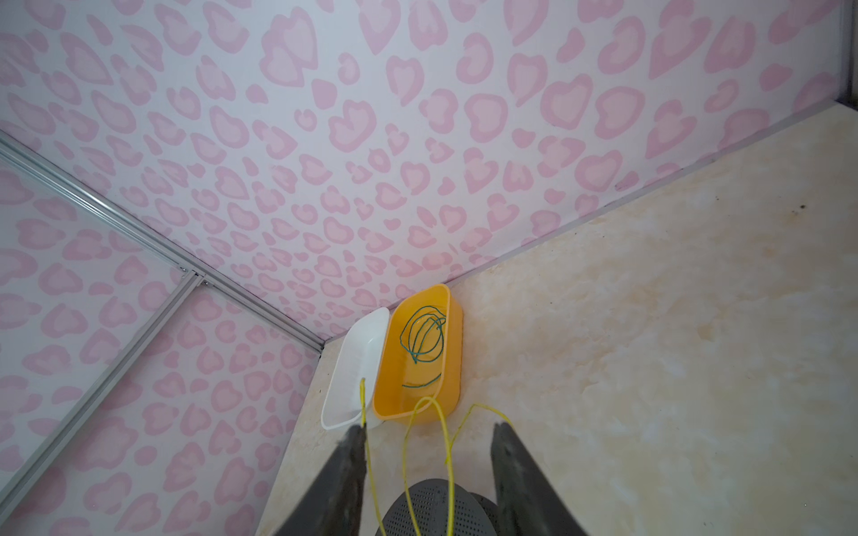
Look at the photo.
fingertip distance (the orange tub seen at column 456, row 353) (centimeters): 44.4
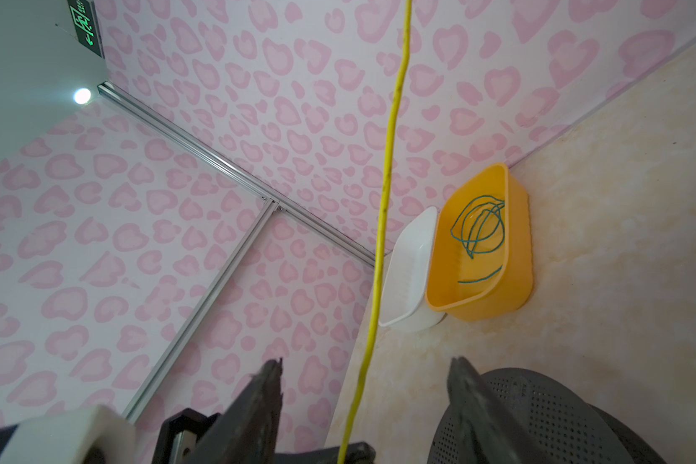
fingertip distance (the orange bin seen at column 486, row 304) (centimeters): 32.5
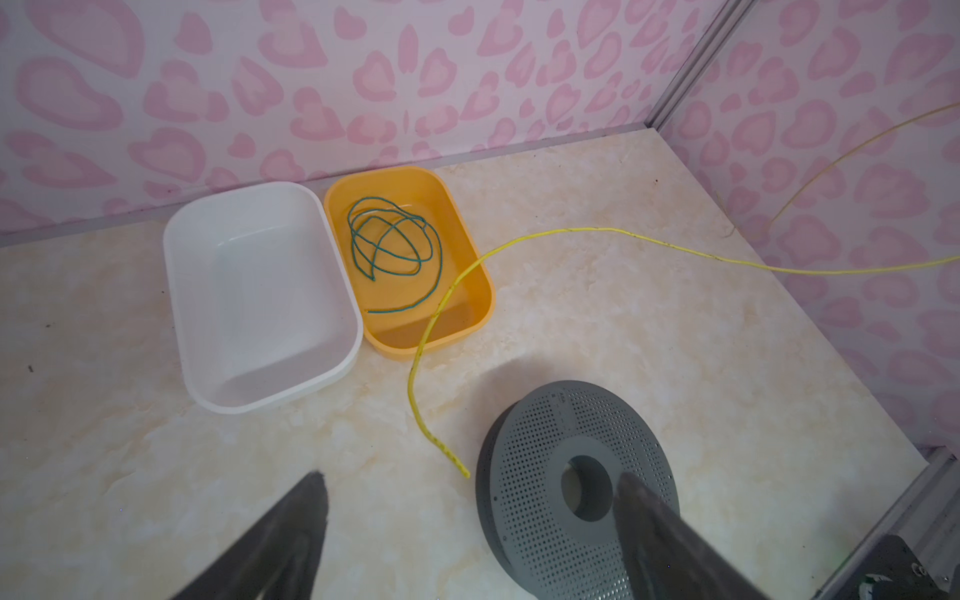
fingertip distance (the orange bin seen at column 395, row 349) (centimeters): 27.2
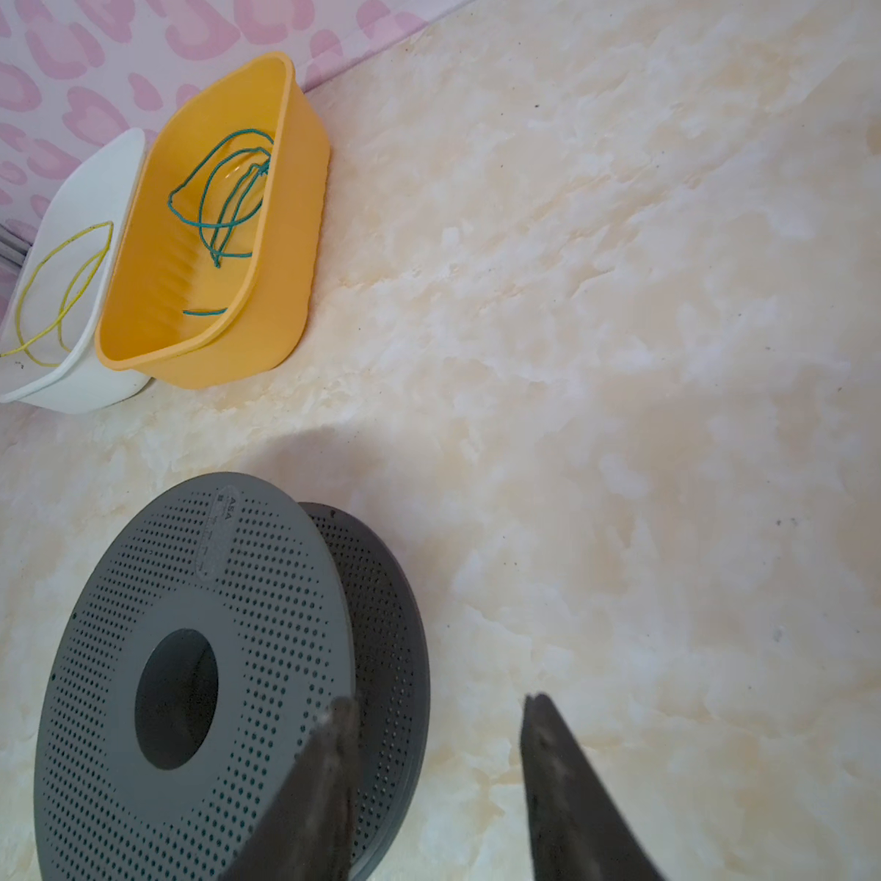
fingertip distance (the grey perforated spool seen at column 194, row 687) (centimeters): 22.7
